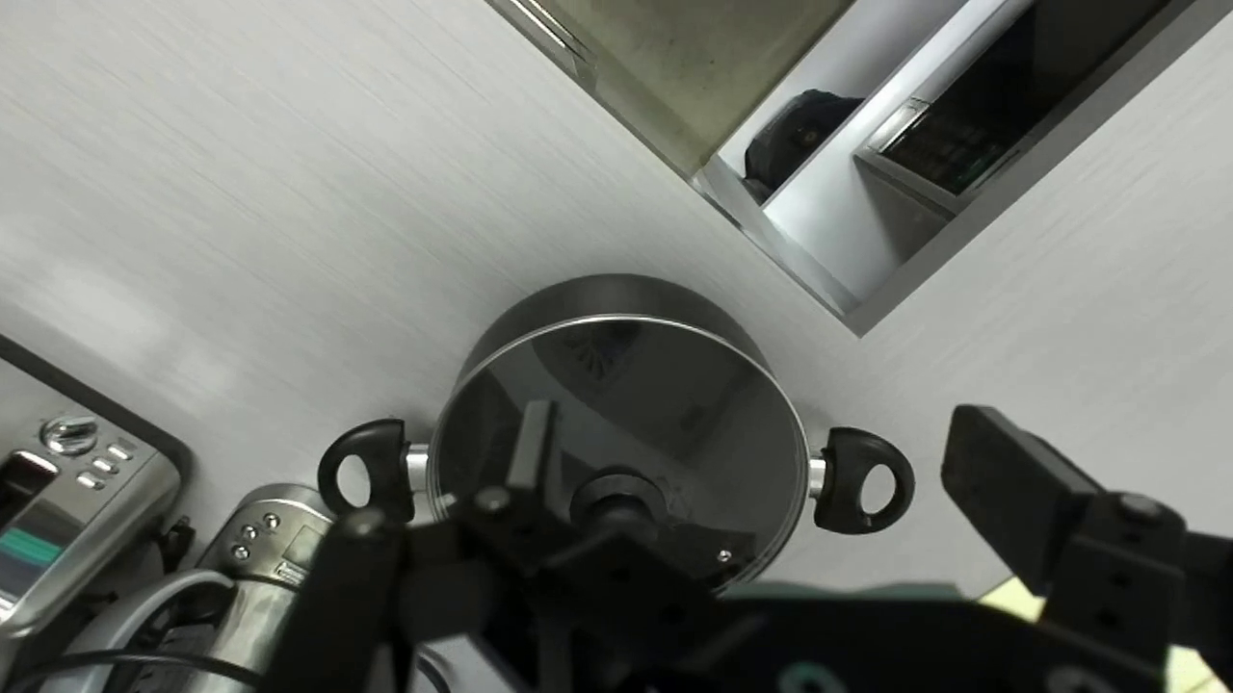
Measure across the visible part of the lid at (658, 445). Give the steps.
Real size: about 23.3 cm
Opposite edges: (456, 391), (804, 485)
Size in pixels = sqrt((804 - 456)^2 + (485 - 391)^2) = 360 px
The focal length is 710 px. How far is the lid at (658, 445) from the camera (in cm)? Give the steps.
Depth = focal length * real size / size in pixels = 710 * 23.3 / 360 = 46.0 cm
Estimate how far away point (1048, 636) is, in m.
0.079
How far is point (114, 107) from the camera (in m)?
0.459
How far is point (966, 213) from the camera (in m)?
0.539
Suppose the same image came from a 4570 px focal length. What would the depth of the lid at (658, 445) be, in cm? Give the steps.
Depth = focal length * real size / size in pixels = 4570 * 23.3 / 360 = 295.8 cm
